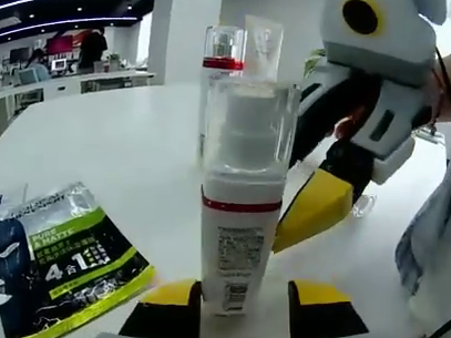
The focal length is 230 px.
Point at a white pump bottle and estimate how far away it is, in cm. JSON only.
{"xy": [241, 215], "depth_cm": 7.8}
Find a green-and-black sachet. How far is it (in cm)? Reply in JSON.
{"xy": [63, 265], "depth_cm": 11.9}
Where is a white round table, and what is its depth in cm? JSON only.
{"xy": [96, 160], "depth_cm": 26.8}
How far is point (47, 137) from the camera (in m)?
0.319
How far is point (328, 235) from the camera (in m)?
0.193
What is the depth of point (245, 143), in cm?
7.2
